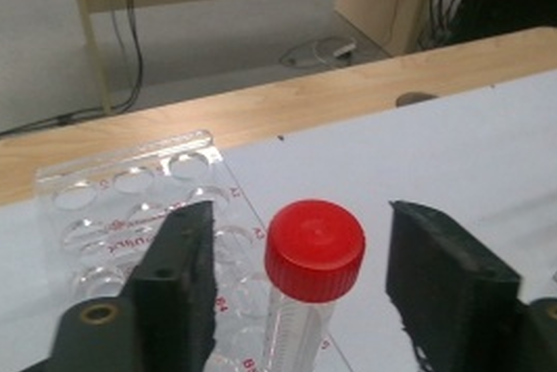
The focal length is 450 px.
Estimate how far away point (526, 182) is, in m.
0.299
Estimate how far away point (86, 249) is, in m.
0.163
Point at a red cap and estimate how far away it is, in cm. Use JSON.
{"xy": [313, 251], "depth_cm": 9.1}
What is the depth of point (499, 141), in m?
0.328
